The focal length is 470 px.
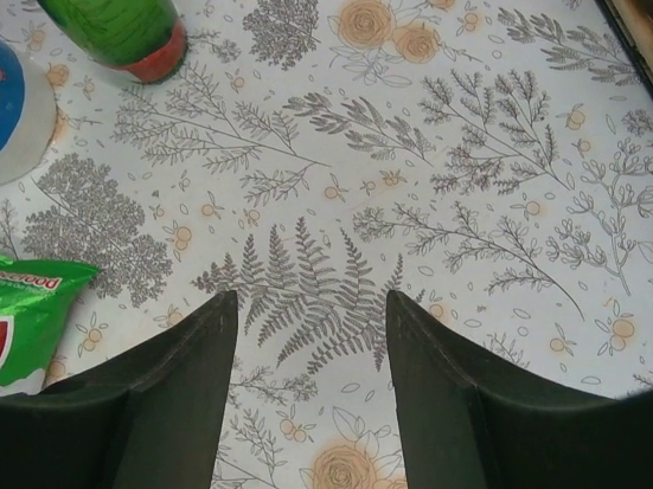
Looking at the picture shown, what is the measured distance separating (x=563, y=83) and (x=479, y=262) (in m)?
0.136

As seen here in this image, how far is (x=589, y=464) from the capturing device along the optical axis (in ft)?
0.149

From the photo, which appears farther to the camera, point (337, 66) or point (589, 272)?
point (337, 66)

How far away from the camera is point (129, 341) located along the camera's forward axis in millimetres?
323

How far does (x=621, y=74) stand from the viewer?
0.316 meters

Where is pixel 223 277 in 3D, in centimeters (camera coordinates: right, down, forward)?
(-7.2, 2.3, 32.3)

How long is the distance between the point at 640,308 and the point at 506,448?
301 mm

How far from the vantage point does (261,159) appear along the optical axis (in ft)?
1.082

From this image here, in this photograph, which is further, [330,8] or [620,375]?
[330,8]

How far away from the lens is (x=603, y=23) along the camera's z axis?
321mm

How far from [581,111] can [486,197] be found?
87mm

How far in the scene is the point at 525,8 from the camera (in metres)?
0.327

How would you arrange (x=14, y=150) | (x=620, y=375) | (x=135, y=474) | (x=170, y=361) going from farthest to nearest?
(x=14, y=150) → (x=620, y=375) → (x=170, y=361) → (x=135, y=474)

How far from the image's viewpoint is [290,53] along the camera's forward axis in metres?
0.337

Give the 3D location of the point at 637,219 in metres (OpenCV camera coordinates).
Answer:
(0.202, -0.016, 0.305)

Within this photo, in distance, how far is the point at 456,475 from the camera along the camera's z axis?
2.99 inches

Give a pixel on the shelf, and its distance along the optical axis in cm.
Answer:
(307, 301), 31.6 cm

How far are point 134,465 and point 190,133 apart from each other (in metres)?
0.302
